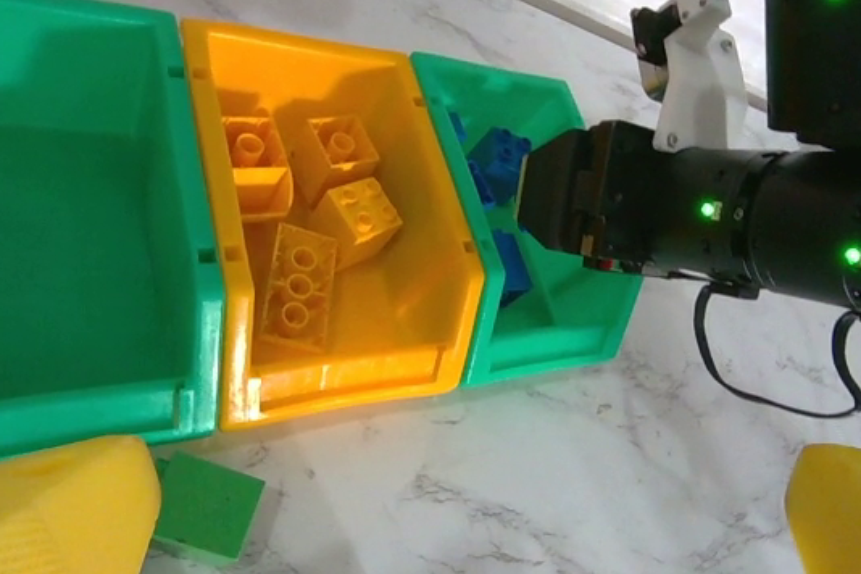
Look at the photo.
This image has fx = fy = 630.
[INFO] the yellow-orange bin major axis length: 18.1 cm.
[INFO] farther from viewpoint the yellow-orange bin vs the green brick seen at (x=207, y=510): The yellow-orange bin.
